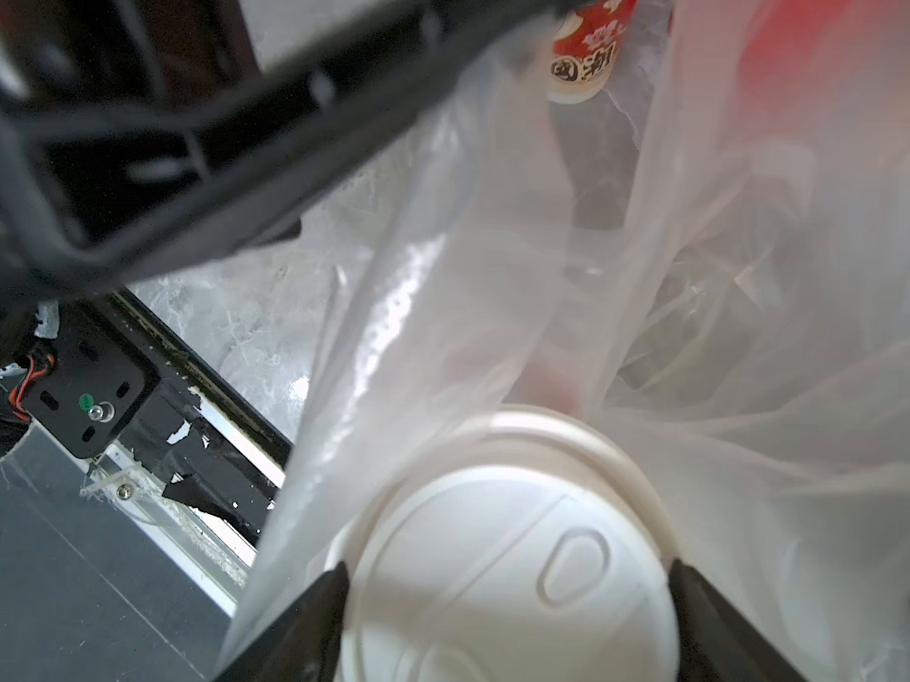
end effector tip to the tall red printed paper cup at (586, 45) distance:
255 mm
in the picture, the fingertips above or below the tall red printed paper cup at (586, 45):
below
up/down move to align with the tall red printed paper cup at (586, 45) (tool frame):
131 mm up
